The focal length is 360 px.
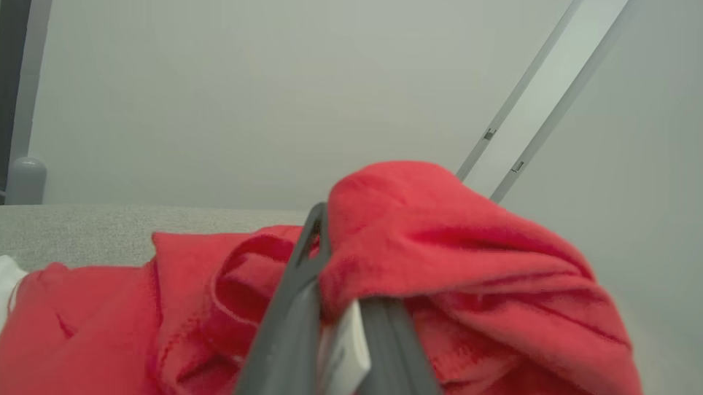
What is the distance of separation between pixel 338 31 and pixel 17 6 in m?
0.42

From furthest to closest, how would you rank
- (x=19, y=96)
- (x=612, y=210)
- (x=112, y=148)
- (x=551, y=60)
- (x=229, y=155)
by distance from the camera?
1. (x=551, y=60)
2. (x=612, y=210)
3. (x=229, y=155)
4. (x=112, y=148)
5. (x=19, y=96)

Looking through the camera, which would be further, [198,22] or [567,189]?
[567,189]

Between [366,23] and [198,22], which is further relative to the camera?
[366,23]

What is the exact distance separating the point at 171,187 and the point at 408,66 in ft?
1.71

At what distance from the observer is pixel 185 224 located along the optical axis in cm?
30.0

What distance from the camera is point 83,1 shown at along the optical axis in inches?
14.62

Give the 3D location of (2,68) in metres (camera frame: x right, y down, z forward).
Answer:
(-0.384, -0.142, 0.362)

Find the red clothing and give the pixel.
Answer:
[474, 278]

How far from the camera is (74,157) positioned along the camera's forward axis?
18.31 inches

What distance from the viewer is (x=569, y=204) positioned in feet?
3.17

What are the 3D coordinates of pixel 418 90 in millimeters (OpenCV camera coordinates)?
(153, -246, 816)

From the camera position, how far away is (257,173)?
0.68 metres

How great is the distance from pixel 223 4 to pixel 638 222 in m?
0.96

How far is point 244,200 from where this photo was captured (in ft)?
2.32

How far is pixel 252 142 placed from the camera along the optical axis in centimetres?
63.3

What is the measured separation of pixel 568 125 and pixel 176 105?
99.6 cm

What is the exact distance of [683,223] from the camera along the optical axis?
29.37 inches
